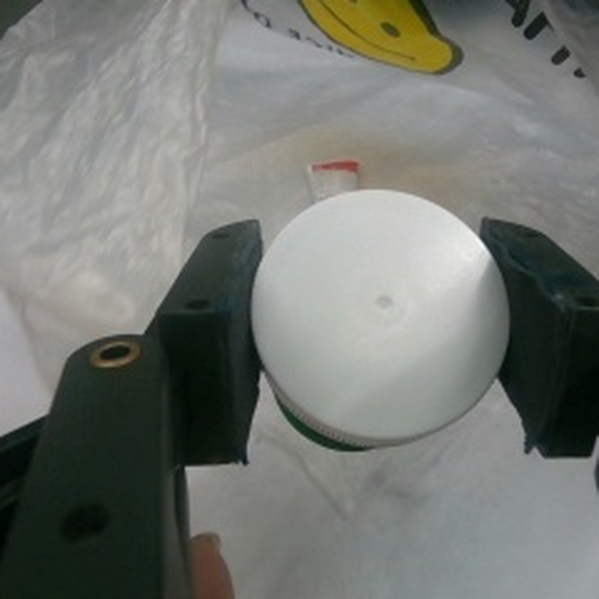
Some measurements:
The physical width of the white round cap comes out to 4.2 cm.
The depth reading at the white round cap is 8.9 cm.
